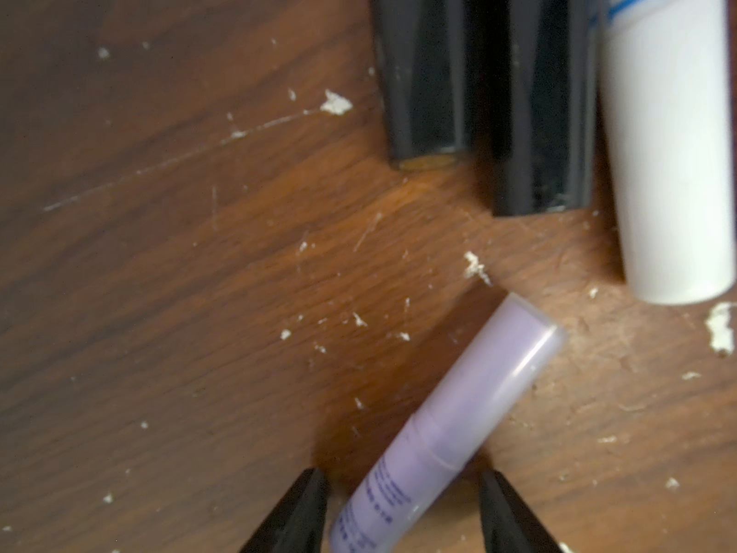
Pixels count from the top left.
to point at the white plastic tube how must the gripper move in left right and up down
Use millimetres.
Right: 54 millimetres, then up: 84 millimetres
What advance is still needed to bring the fingertips level with the white plastic tube? Use millimetres.
Roughly 6 millimetres
With respect to the gripper, is the lavender cylindrical plastic lipstick located on the left or on the right?
Right
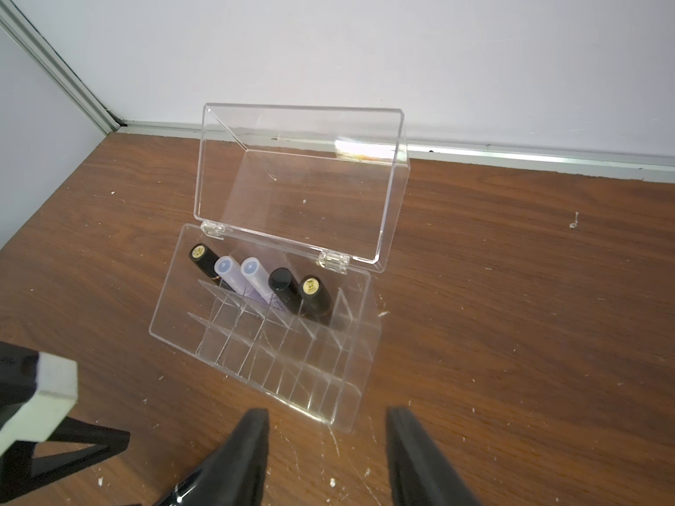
What advance is still needed to bring the fingertips level with the organizer near (288, 382)? Use millimetres.
Roughly 137 millimetres
With respect to the gripper, is the organizer near (288, 382) located on the left or on the right?
Left
